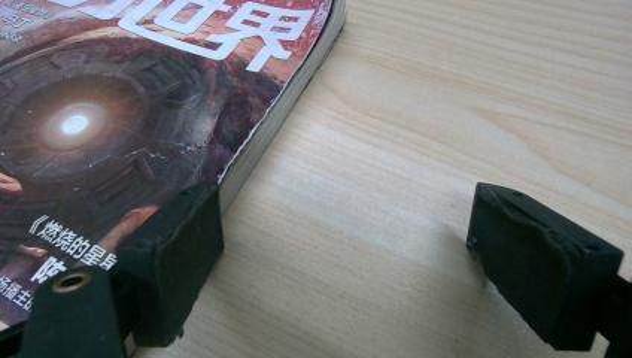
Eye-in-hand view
camera to the magazine at <134, 112> distance pls
A rough figure will do.
approximately 116 millimeters
Find the table and give the pixel.
<447, 90>
